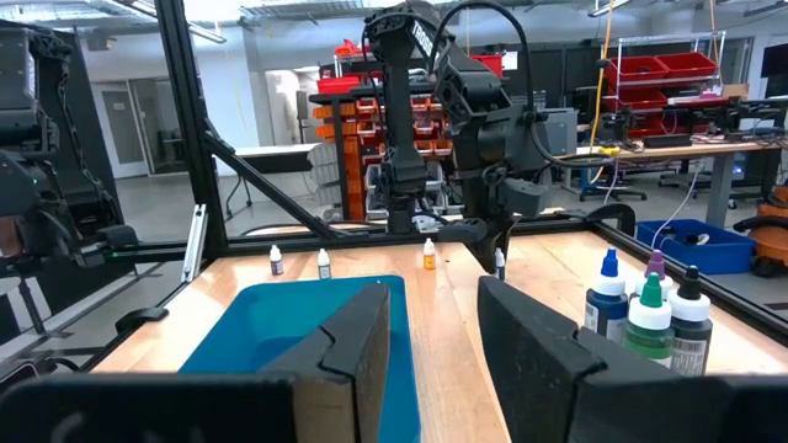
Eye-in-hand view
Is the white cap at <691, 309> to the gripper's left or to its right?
right
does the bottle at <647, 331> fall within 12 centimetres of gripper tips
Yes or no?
no
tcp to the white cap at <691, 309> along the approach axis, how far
16.5 centimetres
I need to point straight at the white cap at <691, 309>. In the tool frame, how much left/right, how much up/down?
right: 21.7 centimetres / down: 11.3 centimetres
